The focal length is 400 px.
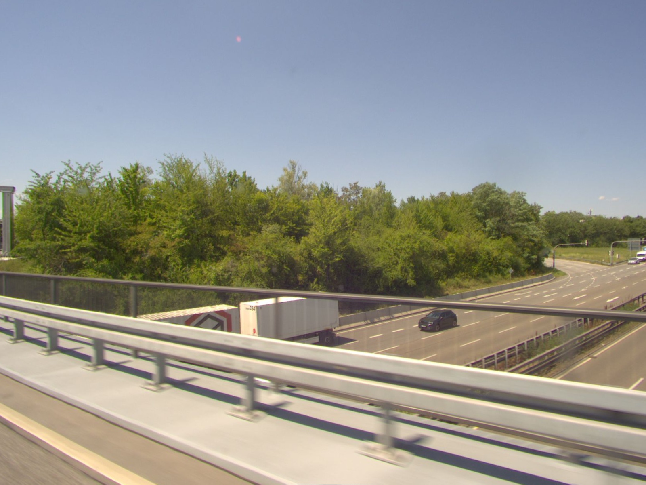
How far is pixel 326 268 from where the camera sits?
134ft

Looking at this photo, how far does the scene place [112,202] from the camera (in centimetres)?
3464

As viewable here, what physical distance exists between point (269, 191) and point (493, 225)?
41771 mm

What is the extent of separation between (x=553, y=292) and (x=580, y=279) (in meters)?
18.0

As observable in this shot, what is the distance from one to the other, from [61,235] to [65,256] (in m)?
3.14

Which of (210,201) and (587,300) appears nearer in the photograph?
(210,201)

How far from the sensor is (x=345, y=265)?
138ft

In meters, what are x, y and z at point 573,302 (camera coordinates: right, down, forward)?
(30.11, 6.98, 47.03)

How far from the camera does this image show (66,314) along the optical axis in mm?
5237

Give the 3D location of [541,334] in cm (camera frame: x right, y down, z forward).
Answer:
(1815, 736, 3253)

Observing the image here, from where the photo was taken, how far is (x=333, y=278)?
42244 millimetres

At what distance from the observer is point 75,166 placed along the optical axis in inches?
1464

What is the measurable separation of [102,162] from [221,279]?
1617cm

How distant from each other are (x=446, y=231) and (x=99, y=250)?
45701 mm

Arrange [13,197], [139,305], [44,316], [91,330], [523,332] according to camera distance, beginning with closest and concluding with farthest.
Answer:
[91,330] → [139,305] → [44,316] → [523,332] → [13,197]

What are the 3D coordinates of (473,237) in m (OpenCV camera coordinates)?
(21.52, -0.68, 56.33)

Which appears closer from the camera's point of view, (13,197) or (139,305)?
(139,305)

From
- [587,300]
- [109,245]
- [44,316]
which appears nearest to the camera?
[44,316]

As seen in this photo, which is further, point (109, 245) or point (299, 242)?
point (299, 242)

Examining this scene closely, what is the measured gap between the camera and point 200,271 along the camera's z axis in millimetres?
35399

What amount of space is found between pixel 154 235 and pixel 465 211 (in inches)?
2021

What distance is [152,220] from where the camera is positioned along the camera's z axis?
122 ft

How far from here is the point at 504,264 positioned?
207 ft
